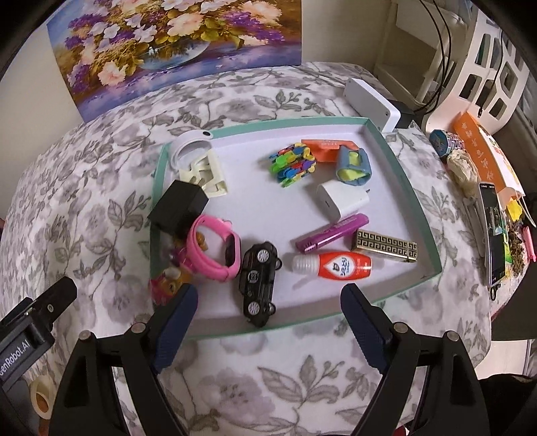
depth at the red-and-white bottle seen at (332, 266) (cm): 18
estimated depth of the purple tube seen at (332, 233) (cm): 19
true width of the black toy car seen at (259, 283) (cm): 3
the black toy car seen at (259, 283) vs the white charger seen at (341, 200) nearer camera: black toy car
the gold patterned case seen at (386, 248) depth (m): 0.19
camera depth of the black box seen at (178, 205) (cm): 18
